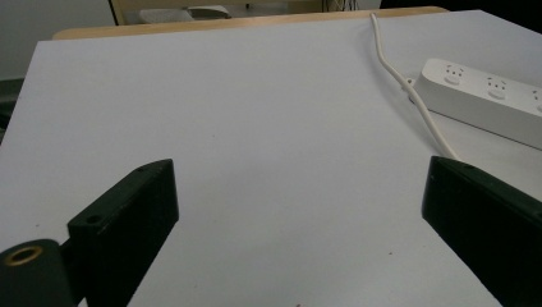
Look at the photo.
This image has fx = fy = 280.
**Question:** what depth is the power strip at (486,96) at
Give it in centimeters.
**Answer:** 26.6 centimeters.

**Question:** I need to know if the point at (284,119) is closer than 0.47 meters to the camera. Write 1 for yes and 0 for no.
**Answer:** 1

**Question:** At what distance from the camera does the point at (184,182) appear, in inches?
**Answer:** 8.1 inches.

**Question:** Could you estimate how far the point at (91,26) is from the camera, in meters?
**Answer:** 1.141 meters.

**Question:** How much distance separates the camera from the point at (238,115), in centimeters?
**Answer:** 26.6 centimeters.

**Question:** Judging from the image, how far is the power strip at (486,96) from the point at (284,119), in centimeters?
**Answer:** 19.7 centimeters.

